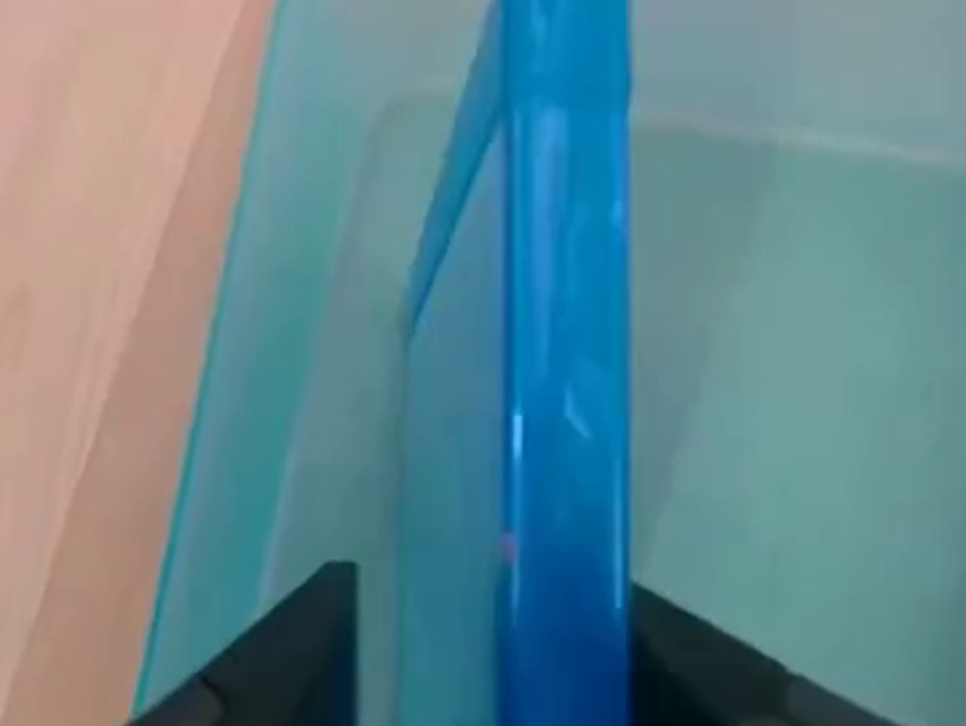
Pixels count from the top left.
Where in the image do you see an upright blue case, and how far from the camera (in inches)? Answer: [565, 389], 2.9 inches
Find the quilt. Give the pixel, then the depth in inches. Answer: no quilt in view
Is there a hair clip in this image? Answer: nope
